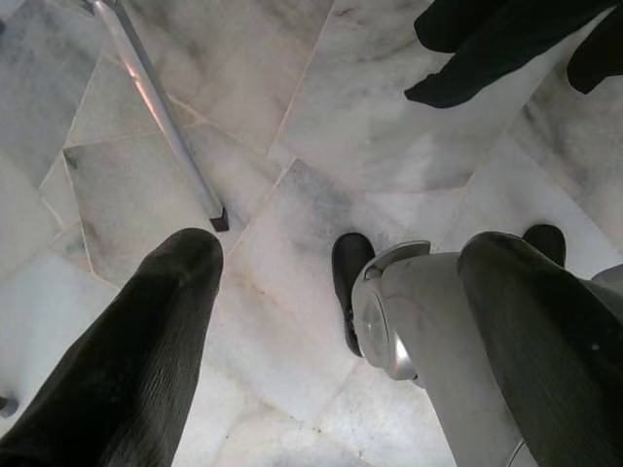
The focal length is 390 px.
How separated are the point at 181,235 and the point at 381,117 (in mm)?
571

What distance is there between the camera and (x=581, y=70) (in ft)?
1.968

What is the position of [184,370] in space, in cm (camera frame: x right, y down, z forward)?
(-2.4, 2.6, 7.4)

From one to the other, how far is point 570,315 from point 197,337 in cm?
7.1

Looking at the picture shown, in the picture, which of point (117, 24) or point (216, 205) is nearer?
point (117, 24)

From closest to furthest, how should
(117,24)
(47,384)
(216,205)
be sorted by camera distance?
(47,384) → (117,24) → (216,205)

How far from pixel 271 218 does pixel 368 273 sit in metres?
0.303

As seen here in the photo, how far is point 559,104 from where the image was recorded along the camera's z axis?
610mm

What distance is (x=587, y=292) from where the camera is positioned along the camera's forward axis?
2.83 inches

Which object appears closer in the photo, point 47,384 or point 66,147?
point 47,384

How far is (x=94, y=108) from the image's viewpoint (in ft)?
2.049

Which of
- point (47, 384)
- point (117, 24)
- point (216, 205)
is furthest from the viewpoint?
point (216, 205)

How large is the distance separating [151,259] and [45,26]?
74.6 centimetres

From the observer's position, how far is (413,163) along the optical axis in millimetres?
616

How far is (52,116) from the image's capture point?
0.627 meters

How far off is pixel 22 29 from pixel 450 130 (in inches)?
27.35

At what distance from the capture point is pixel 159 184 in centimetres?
62.4

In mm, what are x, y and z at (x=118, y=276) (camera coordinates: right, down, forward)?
(-309, 69, 631)

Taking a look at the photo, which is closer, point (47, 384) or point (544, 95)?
point (47, 384)

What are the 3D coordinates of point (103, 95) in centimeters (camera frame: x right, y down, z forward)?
(-33.0, -22.1, 62.4)

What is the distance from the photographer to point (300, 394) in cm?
63.4

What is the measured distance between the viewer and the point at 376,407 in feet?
2.069

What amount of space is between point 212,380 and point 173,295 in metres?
0.626
